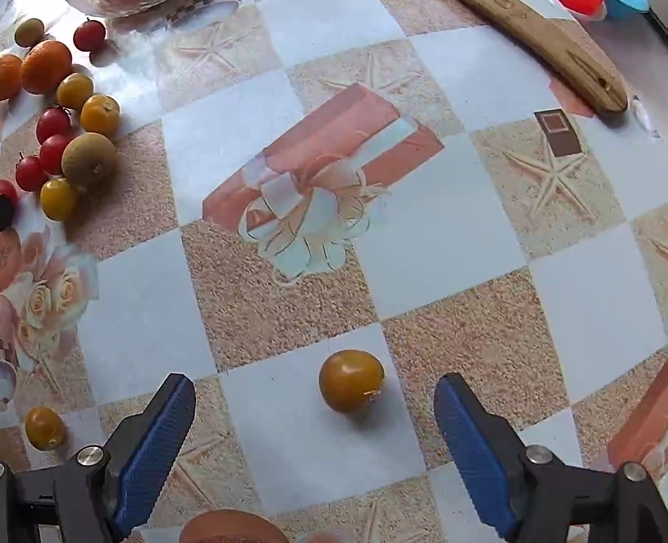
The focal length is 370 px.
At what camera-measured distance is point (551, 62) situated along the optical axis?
0.150 m

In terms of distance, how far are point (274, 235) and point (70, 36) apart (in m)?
0.241

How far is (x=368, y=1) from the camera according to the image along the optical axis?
0.170 m

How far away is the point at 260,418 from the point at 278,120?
0.127 metres

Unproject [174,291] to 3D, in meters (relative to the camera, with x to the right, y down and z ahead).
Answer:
(-0.066, 0.008, 0.145)

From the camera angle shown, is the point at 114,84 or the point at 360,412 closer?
the point at 360,412

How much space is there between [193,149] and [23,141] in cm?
13.9

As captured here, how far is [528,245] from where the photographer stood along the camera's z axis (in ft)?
0.461

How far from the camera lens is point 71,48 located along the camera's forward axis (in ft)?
0.597

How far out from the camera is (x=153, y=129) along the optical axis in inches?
6.34

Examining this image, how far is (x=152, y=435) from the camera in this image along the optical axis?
78 mm

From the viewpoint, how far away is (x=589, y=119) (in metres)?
0.149

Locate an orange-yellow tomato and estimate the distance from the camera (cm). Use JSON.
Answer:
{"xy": [351, 381], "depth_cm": 11.8}

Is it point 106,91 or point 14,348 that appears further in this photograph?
point 106,91

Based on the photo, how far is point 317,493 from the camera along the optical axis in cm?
12.7

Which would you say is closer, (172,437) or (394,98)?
(172,437)

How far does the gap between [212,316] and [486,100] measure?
157mm

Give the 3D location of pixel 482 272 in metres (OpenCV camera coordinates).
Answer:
(0.059, 0.000, 0.140)

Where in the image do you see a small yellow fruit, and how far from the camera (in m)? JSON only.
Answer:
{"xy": [44, 427], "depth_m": 0.121}
